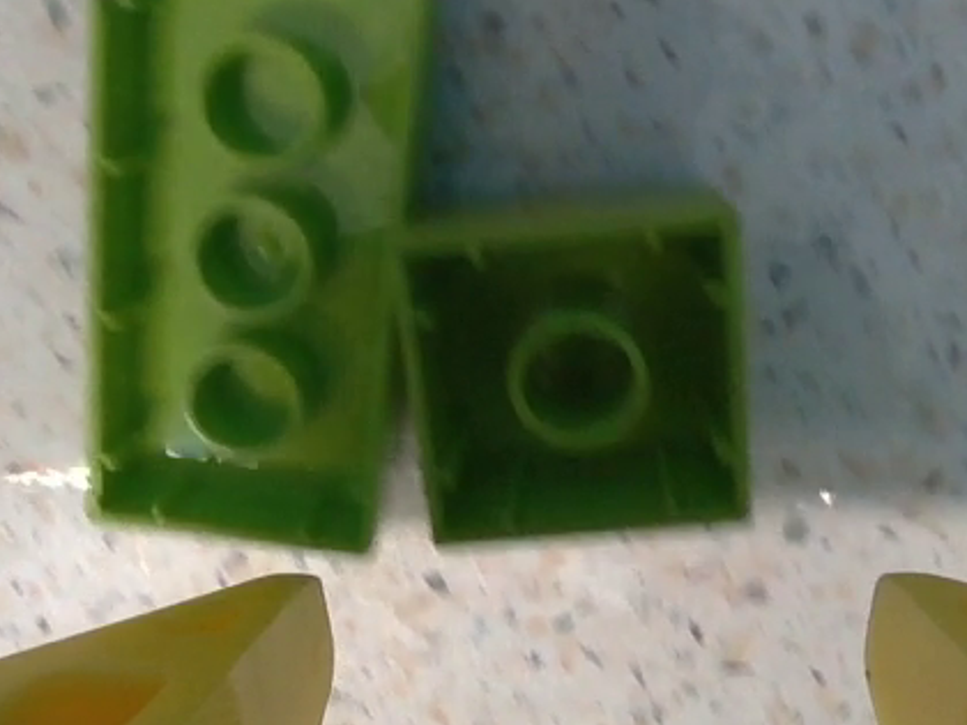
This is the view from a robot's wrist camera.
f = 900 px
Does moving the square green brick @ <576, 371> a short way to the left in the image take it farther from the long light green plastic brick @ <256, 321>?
No.
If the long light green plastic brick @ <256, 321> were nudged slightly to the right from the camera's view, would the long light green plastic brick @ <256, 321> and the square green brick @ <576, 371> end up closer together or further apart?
Closer together.
